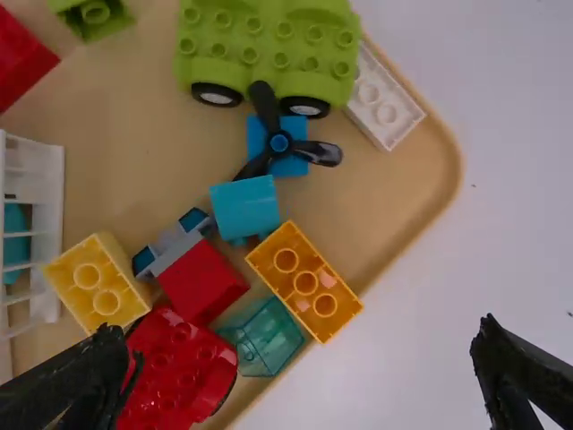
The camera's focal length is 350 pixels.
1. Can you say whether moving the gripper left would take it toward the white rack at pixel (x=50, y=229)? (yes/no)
yes
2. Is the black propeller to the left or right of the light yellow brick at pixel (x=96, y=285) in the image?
right
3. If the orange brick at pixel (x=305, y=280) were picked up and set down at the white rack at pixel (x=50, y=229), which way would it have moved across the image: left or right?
left
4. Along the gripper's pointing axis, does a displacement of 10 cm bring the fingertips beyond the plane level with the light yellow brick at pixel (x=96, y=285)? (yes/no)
yes
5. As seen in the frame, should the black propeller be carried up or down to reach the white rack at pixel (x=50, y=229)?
down
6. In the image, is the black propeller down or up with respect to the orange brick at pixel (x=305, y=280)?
up
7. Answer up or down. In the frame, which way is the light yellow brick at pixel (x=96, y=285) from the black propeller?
down
